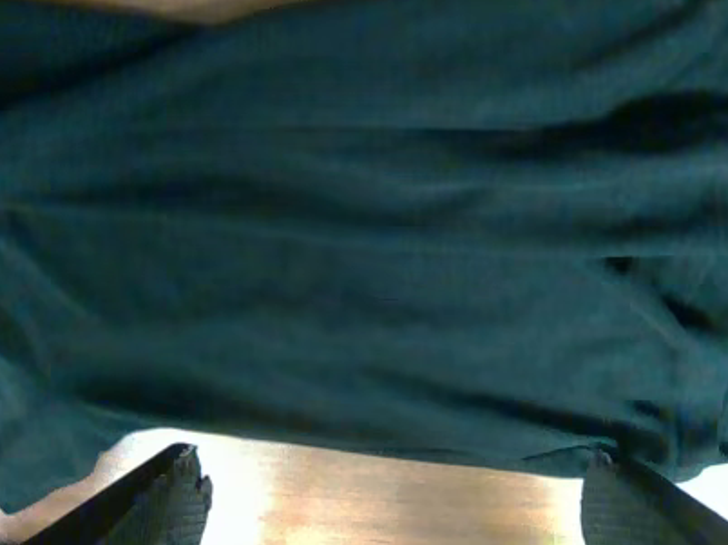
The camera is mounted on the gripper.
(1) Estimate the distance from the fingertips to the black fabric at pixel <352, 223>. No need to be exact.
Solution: Looks like 9in.
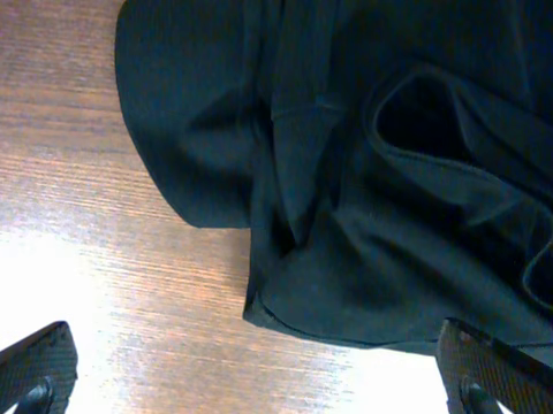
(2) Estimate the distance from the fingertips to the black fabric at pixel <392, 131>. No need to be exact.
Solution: Looks like 4in.
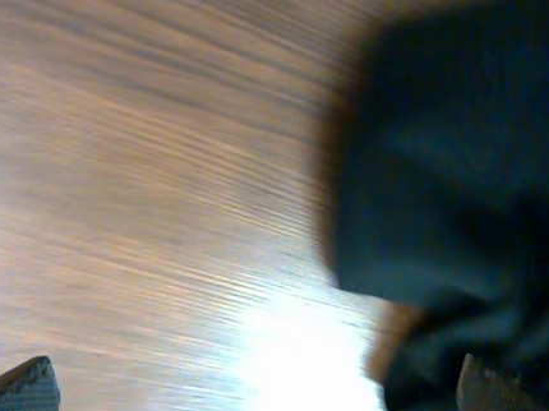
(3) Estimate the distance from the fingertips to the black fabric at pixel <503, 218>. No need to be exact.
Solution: Looks like 5in.
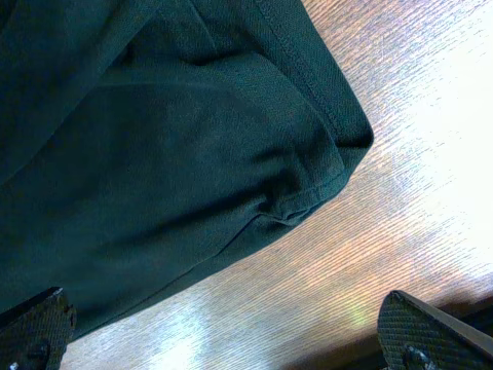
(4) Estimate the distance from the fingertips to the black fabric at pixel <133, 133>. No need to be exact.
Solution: Looks like 6in.
